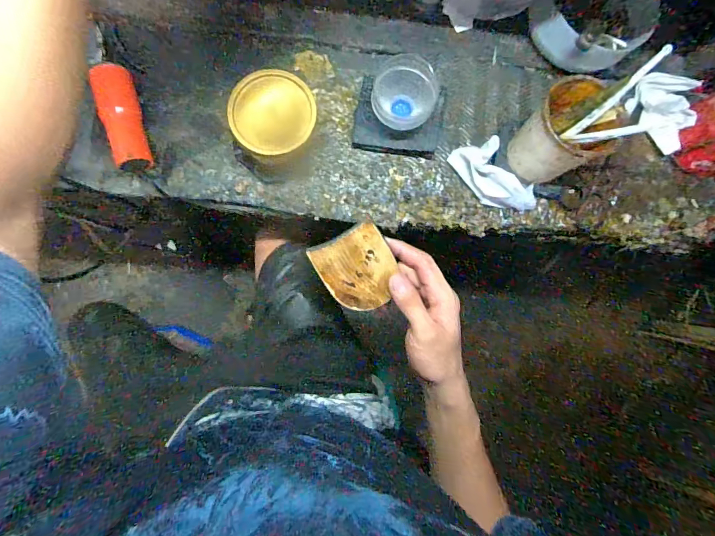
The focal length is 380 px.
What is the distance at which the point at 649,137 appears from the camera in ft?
1.79

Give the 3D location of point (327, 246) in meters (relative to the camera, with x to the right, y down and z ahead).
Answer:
(-0.030, -0.022, 0.385)

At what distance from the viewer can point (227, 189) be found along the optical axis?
500 millimetres

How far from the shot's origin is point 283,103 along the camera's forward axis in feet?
1.39

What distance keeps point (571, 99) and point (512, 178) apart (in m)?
0.11

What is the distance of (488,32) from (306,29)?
25.0 centimetres

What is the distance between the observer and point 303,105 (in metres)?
0.43

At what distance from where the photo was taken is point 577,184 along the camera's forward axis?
521 mm

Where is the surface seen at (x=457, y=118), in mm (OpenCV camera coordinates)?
(138, -205, 525)

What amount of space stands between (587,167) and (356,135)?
316mm

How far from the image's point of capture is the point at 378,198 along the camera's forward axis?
516 mm

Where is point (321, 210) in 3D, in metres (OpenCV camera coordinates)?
(-0.048, -0.078, 0.513)

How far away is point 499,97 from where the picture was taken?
539 mm

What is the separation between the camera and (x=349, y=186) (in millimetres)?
517

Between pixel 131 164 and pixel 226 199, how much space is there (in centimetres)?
11.6

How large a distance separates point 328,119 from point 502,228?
0.28m

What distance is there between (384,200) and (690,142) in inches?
17.04

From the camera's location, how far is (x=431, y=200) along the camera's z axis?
516mm
